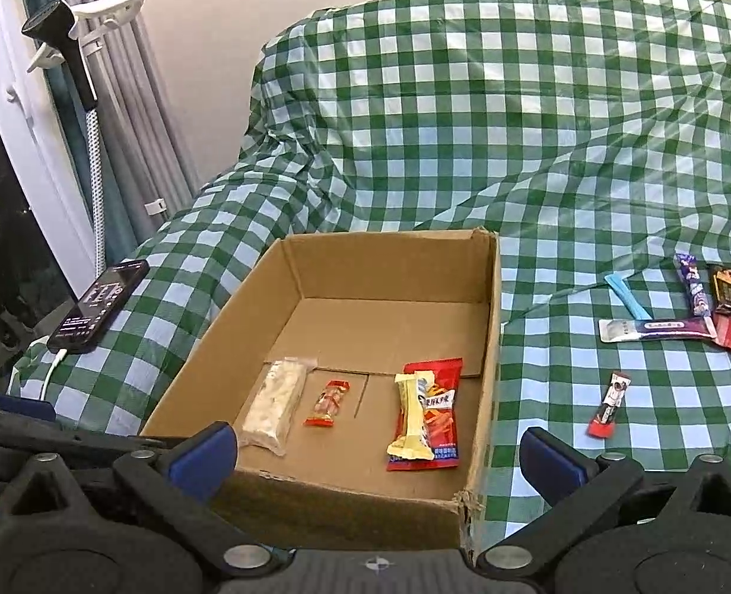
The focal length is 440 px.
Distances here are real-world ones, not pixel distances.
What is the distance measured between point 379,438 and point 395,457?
0.114 ft

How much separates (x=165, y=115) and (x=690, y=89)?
1149mm

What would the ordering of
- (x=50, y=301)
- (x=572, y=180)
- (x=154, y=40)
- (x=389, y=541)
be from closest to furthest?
(x=389, y=541) < (x=572, y=180) < (x=154, y=40) < (x=50, y=301)

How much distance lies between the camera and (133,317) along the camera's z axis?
430 millimetres

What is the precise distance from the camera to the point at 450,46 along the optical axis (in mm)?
649

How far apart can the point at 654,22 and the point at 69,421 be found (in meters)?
0.961

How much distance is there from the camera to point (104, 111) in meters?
0.721

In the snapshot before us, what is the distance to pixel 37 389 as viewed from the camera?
0.342m

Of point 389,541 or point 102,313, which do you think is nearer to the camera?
point 389,541

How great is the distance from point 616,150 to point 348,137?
1.475 feet

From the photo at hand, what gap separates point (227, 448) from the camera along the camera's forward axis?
12.0 centimetres

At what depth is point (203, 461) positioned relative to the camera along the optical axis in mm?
105

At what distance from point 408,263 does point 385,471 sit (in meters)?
0.253

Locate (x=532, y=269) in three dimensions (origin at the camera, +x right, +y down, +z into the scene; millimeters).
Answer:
(239, -42, 605)

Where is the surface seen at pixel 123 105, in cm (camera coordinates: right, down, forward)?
(-55.7, -44.9, 84.5)

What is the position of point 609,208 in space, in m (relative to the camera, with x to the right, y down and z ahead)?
(0.371, -0.141, 0.599)

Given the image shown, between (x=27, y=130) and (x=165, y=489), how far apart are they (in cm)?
120.2

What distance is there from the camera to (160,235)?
1.865ft

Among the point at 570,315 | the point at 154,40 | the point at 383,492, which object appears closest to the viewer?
the point at 383,492

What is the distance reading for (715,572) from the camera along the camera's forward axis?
0.038 meters

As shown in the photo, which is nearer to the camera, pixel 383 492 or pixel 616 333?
pixel 383 492

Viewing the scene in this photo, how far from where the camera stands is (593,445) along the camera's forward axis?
0.361m
